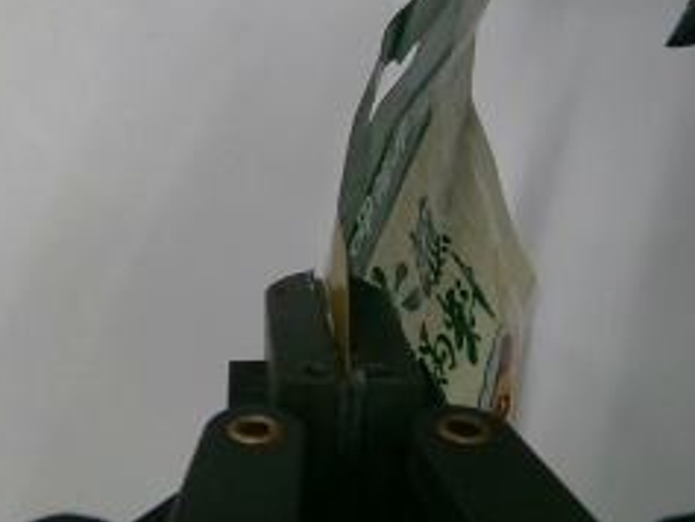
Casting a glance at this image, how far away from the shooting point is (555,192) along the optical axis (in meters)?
0.288

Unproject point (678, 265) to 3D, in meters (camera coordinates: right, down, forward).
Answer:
(0.128, 0.002, 0.270)

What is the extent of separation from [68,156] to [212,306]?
122mm

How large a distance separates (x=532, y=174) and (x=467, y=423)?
231 millimetres

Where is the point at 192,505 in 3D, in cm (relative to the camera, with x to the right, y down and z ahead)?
(-1.5, 2.4, 5.9)

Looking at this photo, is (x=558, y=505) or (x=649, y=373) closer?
(x=558, y=505)

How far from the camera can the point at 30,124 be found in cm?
33.0

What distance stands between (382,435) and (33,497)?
0.225 m

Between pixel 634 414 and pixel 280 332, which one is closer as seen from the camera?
pixel 280 332

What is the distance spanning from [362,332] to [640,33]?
28.2 cm

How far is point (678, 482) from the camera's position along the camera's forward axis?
23.6 cm

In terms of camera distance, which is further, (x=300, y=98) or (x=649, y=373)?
(x=300, y=98)

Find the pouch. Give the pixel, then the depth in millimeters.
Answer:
[429,265], 149 millimeters

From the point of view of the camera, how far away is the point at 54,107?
1.095ft

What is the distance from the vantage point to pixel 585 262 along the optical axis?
0.273 metres

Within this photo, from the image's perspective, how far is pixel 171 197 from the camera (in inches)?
11.91

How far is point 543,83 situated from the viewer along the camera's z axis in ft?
1.022

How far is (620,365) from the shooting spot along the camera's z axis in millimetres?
255
